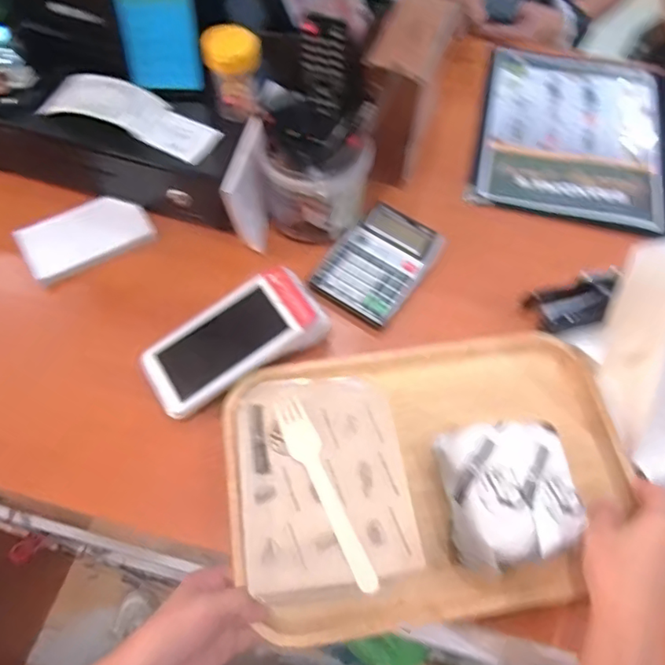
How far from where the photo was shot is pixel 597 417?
511 millimetres

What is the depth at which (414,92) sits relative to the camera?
1.824ft

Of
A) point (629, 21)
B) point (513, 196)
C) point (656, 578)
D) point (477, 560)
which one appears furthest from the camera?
point (629, 21)

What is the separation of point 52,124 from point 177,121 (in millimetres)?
133

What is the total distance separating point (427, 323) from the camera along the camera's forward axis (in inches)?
23.58

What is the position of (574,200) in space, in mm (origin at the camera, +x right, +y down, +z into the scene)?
(291, -159, 663)

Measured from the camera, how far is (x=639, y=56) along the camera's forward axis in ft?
3.685

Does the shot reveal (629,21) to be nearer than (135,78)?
No

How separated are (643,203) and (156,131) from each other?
0.559 meters

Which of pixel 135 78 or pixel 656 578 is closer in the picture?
pixel 656 578

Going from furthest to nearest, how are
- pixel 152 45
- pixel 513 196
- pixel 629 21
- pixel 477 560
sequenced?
pixel 629 21, pixel 513 196, pixel 152 45, pixel 477 560

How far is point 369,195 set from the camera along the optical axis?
61.4 centimetres

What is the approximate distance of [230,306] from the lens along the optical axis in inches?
21.06

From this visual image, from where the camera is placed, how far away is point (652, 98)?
74.6cm

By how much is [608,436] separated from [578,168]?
352 millimetres

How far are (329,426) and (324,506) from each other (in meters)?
0.065

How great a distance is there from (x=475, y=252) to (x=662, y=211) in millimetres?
223

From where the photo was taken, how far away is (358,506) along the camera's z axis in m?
0.414

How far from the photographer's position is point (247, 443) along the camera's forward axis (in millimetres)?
425

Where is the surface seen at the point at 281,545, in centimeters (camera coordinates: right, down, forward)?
(-3.8, 15.5, 40.1)

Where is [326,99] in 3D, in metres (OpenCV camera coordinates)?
(-0.006, -0.233, 0.550)

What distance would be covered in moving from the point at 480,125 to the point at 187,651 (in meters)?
0.674

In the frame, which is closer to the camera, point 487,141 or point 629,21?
point 487,141
